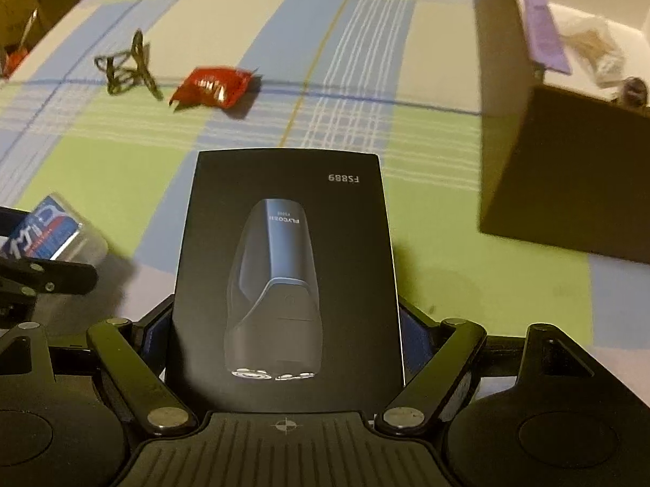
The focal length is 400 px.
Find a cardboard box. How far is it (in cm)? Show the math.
Pixel: (287, 319)
Edges: (176, 282), (394, 283)
Span in the image = sqrt((394 - 176)**2 + (283 - 282)**2) = 218 px
Physical span ~ 6.9 cm
Distance from the camera = focal length * physical span / span in the image = 400 * 6.9 / 218 = 12.7 cm
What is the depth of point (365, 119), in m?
0.297
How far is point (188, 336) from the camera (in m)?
0.114
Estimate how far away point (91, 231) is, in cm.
21.9
